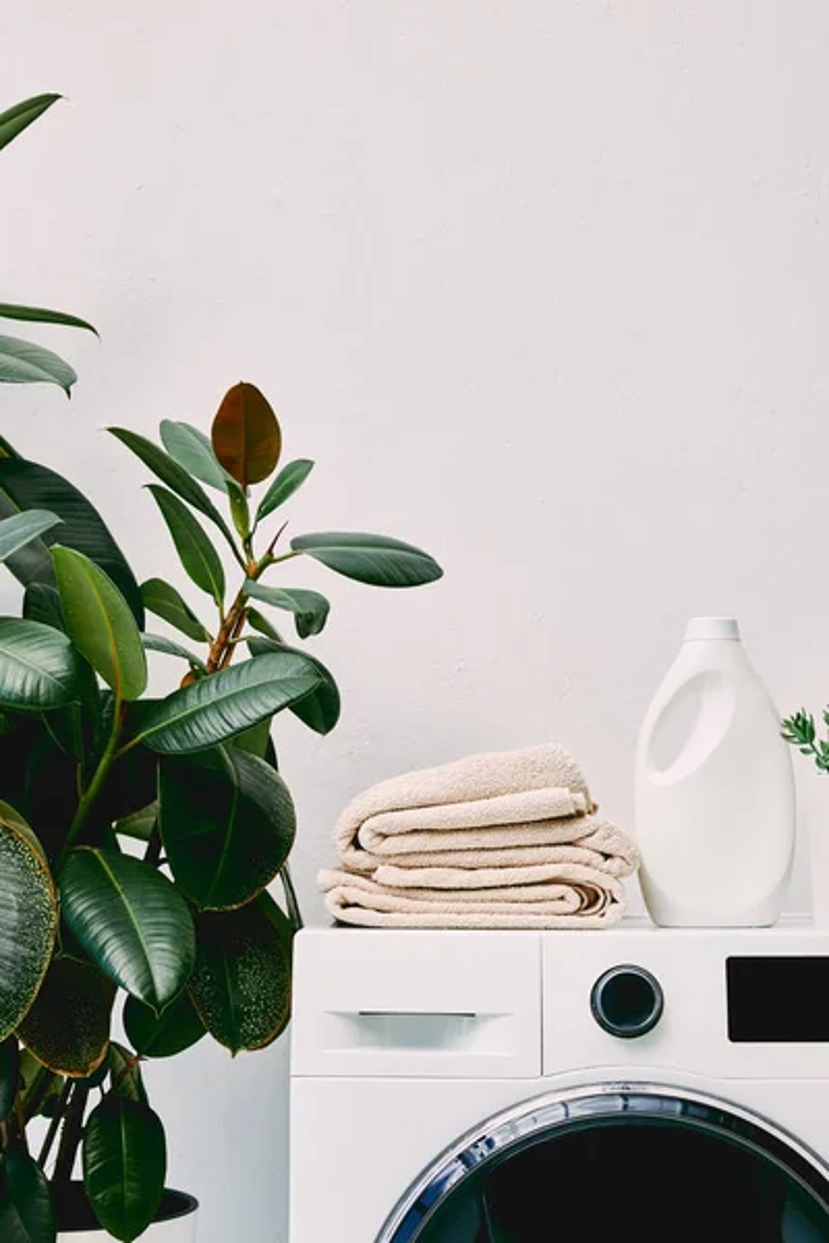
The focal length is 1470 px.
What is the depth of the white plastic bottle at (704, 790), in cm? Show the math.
Endpoints: (714, 616), (714, 927)
True size ≈ 28.4 cm
Size in pixels = 927 - 616 = 311 px
Depth = focal length * true size / size in pixels = 1470 * 28.4 / 311 = 134.2 cm
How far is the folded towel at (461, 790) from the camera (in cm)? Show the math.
Endpoints: (336, 826), (576, 764)
True size ≈ 22.2 cm
Size in pixels = sqrt((576 - 336)^2 + (826 - 764)^2) = 248 px
Depth = focal length * true size / size in pixels = 1470 * 22.2 / 248 = 131.6 cm
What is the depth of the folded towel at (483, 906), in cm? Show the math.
Endpoints: (322, 896), (623, 910)
True size ≈ 26.4 cm
Size in pixels = sqrt((623 - 322)^2 + (910 - 896)^2) = 301 px
Depth = focal length * true size / size in pixels = 1470 * 26.4 / 301 = 128.9 cm
